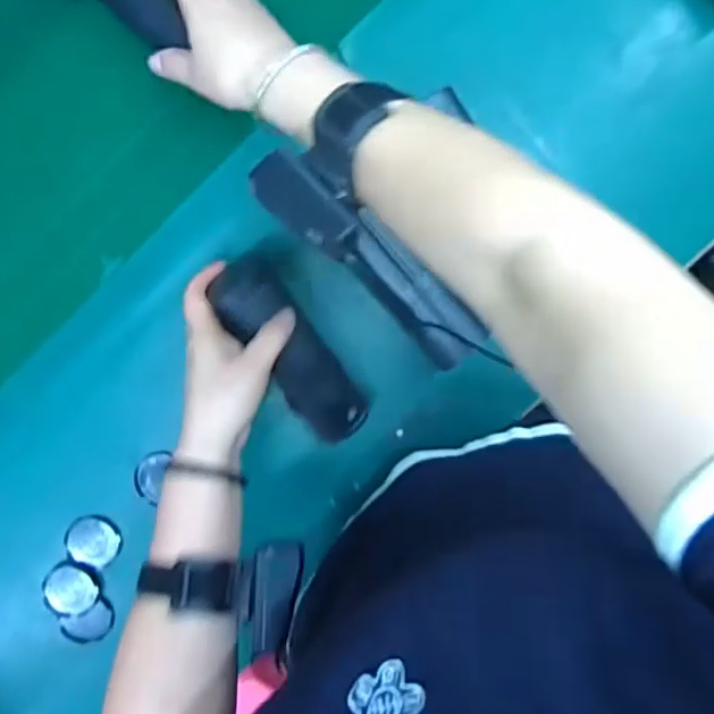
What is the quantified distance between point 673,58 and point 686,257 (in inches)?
6.62

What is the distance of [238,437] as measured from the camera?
1.495ft

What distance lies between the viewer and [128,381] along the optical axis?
581mm

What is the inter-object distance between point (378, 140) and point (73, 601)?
49.7 centimetres

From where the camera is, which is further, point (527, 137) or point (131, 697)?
point (527, 137)

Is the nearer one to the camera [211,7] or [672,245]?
[211,7]

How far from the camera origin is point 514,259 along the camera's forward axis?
0.299 metres

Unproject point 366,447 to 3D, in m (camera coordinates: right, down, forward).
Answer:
(0.008, 0.084, 0.605)

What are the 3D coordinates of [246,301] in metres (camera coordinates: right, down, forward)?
(-0.081, -0.040, 0.479)

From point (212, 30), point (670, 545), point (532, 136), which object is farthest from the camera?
point (532, 136)

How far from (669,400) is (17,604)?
62.3cm

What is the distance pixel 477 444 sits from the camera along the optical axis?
1.769ft

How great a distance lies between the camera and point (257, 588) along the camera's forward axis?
422mm

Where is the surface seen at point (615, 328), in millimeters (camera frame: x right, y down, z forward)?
(101, -11, 260)

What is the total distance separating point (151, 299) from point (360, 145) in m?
0.295

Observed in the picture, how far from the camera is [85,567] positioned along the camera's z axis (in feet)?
1.942

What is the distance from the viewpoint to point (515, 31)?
0.561 m

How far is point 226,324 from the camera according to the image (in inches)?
18.66

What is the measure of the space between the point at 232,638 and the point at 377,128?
32.5 centimetres

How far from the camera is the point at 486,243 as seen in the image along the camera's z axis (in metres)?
0.306

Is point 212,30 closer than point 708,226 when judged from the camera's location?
Yes

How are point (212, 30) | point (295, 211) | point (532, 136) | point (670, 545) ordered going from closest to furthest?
point (670, 545) → point (295, 211) → point (212, 30) → point (532, 136)

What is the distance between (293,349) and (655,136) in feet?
1.203
